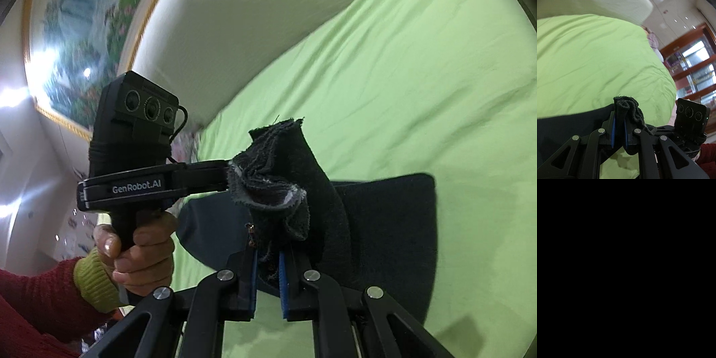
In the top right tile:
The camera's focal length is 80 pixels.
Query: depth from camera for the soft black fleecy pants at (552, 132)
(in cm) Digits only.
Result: 10.4
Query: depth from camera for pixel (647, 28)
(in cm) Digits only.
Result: 130.5
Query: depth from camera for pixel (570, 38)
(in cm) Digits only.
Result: 20.3
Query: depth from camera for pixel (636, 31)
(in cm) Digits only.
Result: 57.5
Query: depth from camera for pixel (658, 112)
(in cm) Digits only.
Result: 39.3
